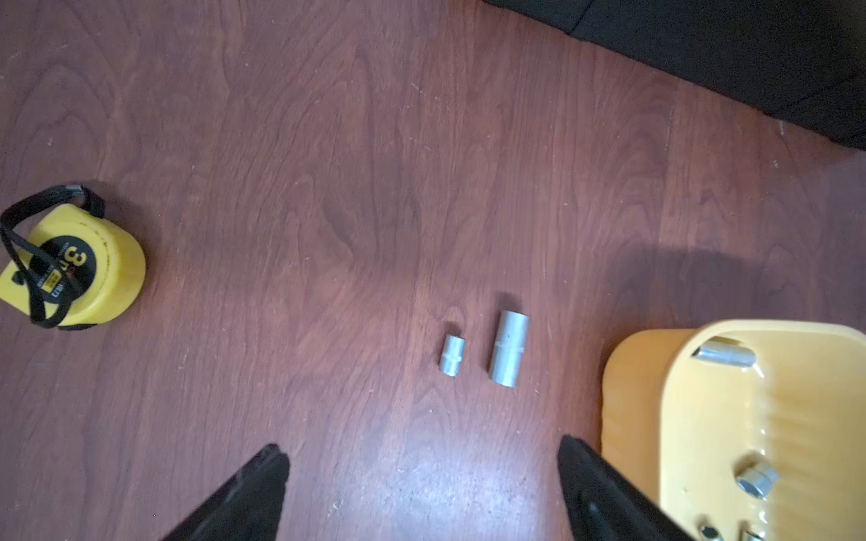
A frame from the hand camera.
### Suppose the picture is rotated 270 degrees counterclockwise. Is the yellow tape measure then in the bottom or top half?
Top

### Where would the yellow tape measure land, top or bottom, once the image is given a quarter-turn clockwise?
Top

